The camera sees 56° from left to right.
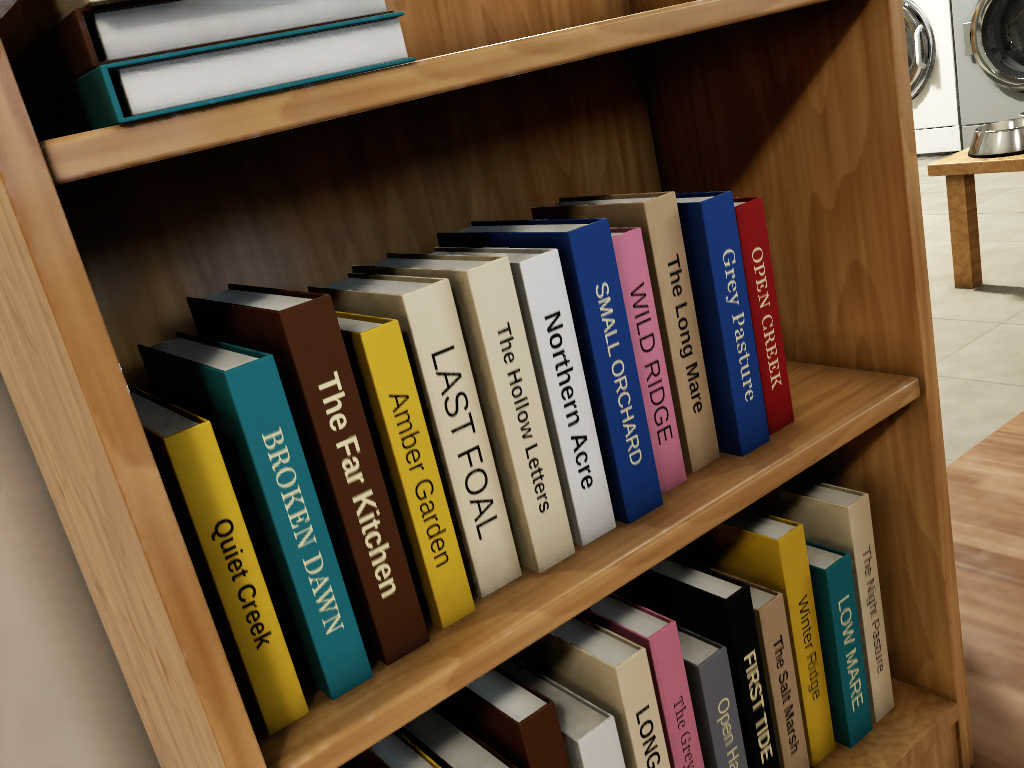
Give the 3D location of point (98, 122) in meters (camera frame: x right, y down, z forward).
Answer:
(-0.183, -0.116, 0.428)

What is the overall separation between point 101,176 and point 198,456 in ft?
0.882

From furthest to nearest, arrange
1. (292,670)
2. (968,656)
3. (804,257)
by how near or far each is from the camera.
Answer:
(968,656) → (804,257) → (292,670)

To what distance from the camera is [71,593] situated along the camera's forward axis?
2.255ft

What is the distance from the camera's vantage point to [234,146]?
2.280 feet

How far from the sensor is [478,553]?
60.2 cm

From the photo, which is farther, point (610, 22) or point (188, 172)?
point (188, 172)

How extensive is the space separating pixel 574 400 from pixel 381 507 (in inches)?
5.91

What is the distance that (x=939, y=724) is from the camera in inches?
34.11

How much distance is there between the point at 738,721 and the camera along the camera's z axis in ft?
2.495

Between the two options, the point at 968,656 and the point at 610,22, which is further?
the point at 968,656

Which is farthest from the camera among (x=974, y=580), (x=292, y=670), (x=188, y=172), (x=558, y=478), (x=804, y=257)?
(x=974, y=580)

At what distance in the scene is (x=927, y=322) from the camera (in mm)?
777

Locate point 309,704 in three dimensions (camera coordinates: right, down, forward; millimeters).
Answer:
(-113, 180, 541)

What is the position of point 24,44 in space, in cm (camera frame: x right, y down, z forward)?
(-25.4, -17.7, 50.3)

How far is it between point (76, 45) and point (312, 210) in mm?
325

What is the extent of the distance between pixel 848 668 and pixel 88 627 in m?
0.619

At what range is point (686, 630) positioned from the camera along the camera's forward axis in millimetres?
773

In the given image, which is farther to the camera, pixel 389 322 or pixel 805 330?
pixel 805 330

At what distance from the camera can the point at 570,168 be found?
2.875ft

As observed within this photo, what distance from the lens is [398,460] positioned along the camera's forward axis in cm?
55.1

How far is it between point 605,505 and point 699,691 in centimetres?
19.2

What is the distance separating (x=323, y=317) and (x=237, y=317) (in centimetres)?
6.9
